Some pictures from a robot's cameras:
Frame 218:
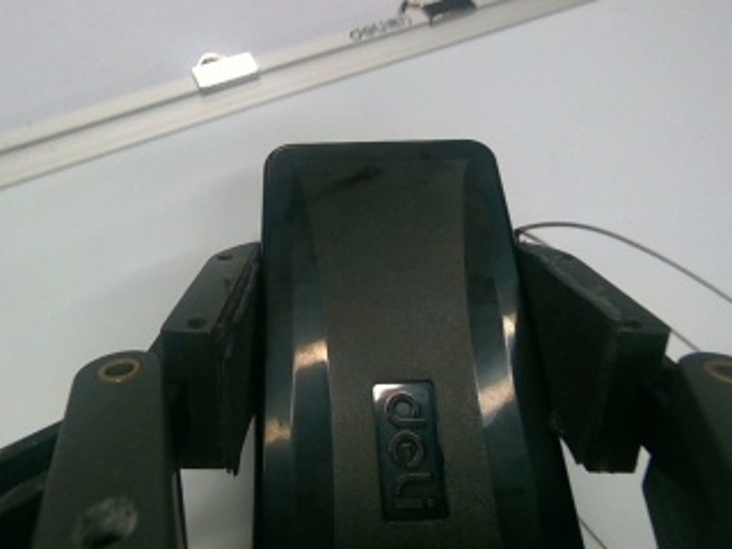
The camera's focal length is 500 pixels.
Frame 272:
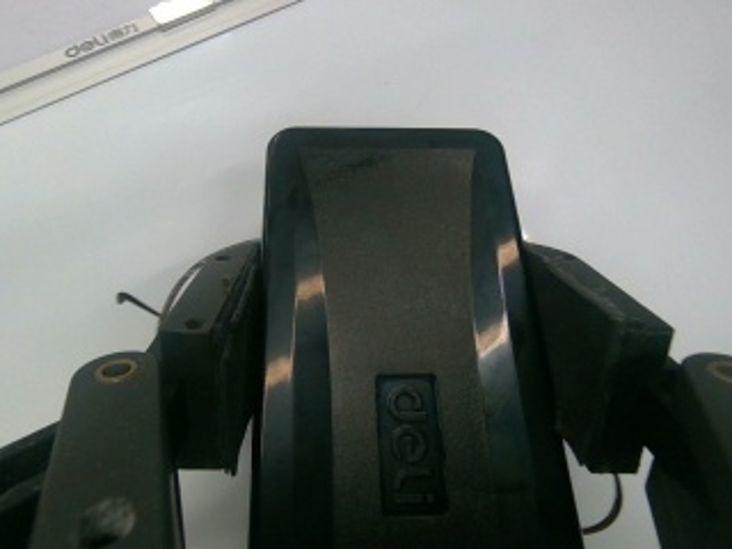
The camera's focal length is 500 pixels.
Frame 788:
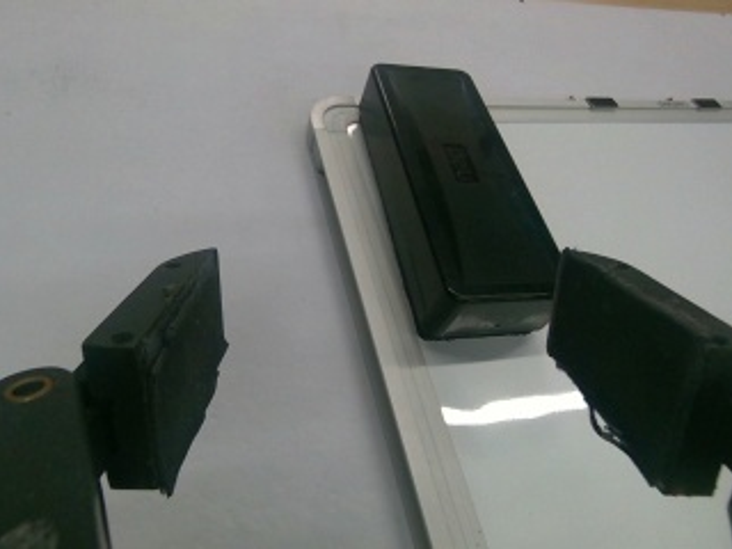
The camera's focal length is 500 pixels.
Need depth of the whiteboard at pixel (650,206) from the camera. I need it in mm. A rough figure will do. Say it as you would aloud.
two hundred sixty millimetres
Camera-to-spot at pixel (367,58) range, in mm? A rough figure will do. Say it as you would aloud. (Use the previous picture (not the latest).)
one hundred fifty-seven millimetres
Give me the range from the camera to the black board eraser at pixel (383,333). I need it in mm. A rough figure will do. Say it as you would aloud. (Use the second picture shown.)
seventy-seven millimetres
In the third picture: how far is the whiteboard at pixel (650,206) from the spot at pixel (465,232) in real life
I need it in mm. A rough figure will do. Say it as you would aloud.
one hundred forty-two millimetres
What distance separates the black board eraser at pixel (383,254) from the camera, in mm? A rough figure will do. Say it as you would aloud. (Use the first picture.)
eighty-four millimetres
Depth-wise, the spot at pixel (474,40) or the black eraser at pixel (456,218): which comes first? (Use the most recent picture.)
the black eraser at pixel (456,218)
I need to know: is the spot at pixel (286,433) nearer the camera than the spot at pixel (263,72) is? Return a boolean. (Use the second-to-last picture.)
true
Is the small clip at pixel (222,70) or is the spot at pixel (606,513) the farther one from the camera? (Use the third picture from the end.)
the small clip at pixel (222,70)
